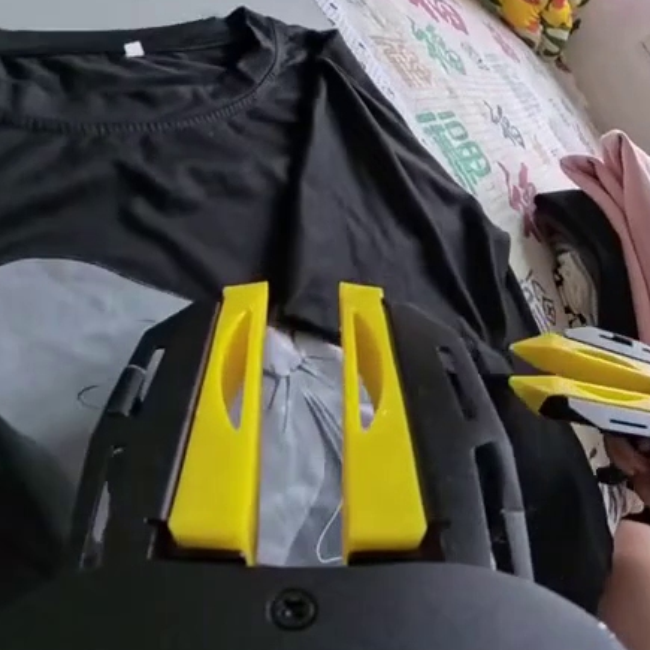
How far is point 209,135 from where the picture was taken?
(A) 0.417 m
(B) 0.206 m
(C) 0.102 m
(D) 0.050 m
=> B
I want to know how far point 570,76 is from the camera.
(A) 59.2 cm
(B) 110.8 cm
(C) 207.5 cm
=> B
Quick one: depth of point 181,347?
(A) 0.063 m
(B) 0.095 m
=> B
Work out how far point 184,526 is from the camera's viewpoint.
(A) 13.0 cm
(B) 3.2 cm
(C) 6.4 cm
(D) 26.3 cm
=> C
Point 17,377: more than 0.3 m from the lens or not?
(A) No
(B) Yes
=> A
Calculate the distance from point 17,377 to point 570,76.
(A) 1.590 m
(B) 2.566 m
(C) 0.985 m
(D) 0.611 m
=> A
